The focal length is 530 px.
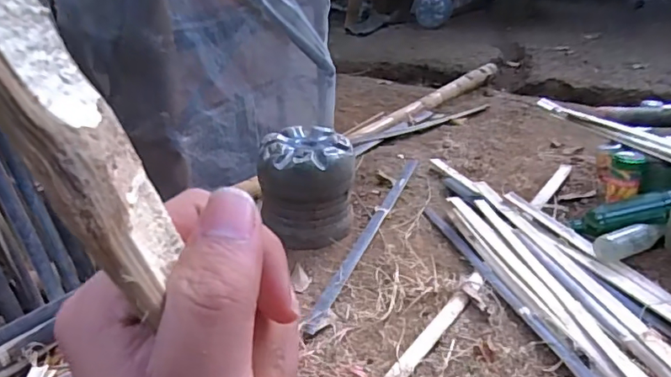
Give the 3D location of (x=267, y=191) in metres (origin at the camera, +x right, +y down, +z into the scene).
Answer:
(-0.166, 0.007, 1.272)

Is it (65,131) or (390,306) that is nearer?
(65,131)

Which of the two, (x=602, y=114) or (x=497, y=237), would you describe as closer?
(x=497, y=237)

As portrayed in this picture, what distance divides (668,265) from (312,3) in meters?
1.301

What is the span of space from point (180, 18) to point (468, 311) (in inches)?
39.96

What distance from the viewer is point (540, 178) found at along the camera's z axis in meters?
1.672

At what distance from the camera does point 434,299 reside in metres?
1.139

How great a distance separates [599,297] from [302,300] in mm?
610

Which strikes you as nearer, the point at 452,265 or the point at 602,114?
the point at 452,265

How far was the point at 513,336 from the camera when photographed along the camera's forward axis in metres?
1.041

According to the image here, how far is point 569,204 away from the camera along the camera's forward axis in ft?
4.919

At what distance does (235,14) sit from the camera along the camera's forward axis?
60.09 inches

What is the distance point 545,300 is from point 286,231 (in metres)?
0.593

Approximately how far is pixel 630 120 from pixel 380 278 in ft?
2.782

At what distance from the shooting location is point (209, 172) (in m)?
1.582

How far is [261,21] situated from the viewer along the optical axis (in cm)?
162.3

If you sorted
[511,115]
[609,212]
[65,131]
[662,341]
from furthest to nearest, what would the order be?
1. [511,115]
2. [609,212]
3. [662,341]
4. [65,131]

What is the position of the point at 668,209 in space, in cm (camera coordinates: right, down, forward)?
(74.1, 4.8, 121.8)

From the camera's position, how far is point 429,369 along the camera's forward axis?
97.3 cm

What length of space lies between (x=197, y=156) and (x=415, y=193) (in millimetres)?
652

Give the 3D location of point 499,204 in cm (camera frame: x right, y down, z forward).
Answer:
(43.2, 4.3, 141.7)

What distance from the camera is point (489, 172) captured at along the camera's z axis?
5.710ft

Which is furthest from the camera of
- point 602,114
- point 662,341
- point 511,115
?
point 511,115
